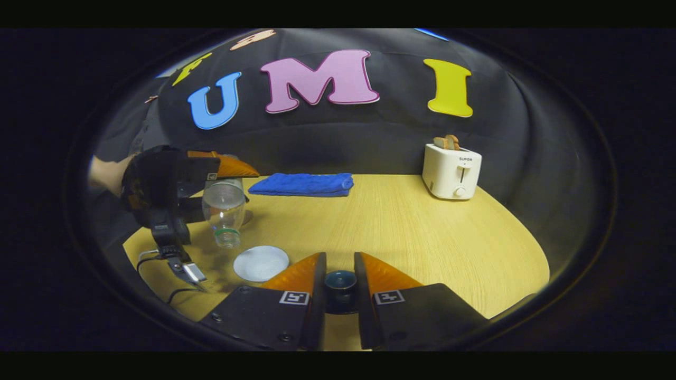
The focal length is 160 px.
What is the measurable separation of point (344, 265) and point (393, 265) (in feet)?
0.251

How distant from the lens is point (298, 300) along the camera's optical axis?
0.064 meters

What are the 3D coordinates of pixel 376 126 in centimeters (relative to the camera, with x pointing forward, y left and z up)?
(44.8, -12.4, 27.9)

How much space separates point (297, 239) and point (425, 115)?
554 mm

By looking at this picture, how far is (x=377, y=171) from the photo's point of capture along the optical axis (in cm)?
58.0

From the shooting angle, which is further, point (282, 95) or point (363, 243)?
point (282, 95)

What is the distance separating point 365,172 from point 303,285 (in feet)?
1.820

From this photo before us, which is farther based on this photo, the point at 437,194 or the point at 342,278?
the point at 437,194

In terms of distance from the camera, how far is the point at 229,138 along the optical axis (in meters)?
0.504

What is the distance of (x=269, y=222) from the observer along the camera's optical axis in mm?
349

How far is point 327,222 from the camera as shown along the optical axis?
0.341m

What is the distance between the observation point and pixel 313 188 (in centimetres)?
47.3

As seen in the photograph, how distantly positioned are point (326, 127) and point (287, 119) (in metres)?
0.141

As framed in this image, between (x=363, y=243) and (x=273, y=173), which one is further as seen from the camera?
(x=273, y=173)

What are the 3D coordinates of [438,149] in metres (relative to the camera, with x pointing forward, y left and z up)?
(0.359, -0.283, 0.171)

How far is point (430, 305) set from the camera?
0.050 meters

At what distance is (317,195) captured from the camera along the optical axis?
1.510 feet
